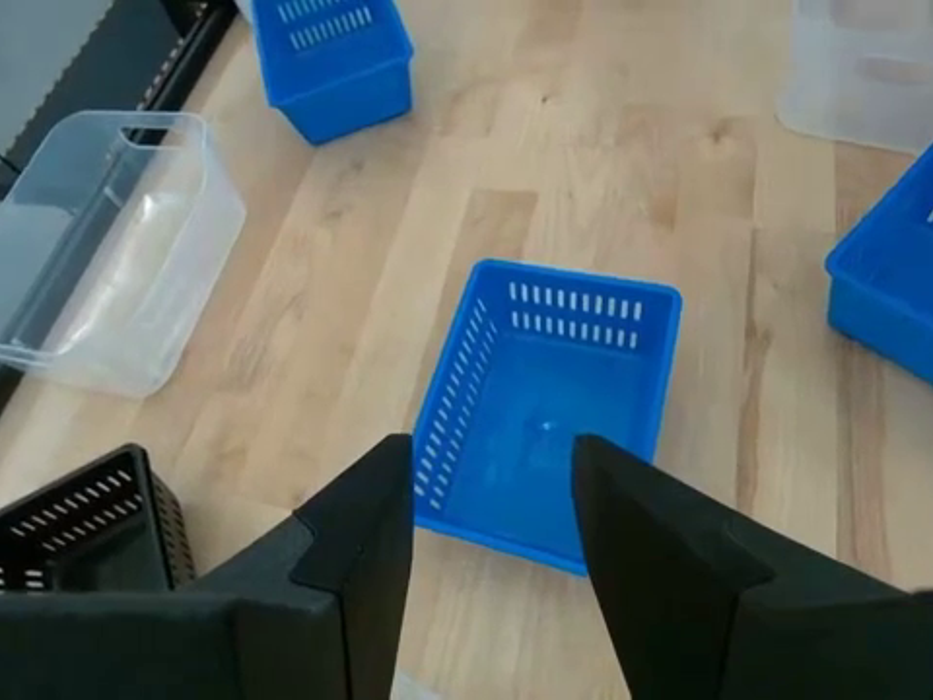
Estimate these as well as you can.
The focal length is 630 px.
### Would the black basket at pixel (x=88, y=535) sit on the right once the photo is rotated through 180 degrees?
yes

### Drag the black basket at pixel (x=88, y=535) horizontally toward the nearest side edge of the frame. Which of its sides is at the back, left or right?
right

